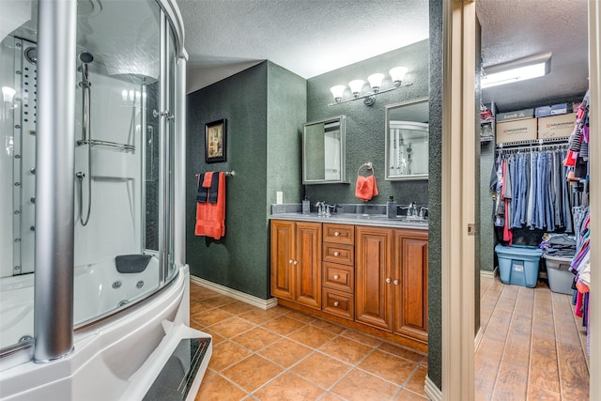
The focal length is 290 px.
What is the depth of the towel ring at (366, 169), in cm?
270.7
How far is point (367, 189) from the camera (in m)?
2.646
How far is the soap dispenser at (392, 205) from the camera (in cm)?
245.9
